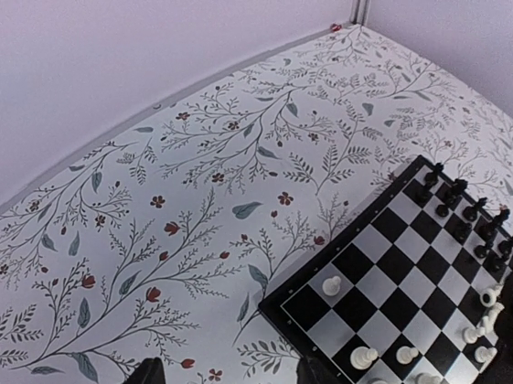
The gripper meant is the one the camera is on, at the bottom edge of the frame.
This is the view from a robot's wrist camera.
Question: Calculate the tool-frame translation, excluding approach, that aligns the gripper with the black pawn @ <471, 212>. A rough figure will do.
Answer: Right: 28 cm, down: 3 cm

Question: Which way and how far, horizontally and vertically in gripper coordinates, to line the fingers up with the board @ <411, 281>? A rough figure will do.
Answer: Right: 17 cm, down: 8 cm

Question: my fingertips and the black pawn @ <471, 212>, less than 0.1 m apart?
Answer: No

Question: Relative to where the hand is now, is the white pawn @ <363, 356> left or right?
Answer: Right

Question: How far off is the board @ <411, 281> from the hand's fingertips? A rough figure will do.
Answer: ~24 cm

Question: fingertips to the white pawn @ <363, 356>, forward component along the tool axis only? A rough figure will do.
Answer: ~9 cm

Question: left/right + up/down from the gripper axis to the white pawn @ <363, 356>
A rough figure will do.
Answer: Right: 11 cm, down: 11 cm

